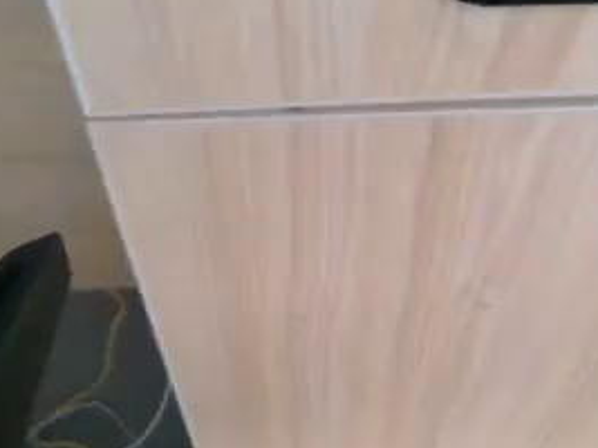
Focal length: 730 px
[request] Locate any drawer fronts with one point.
[reply] (484, 173)
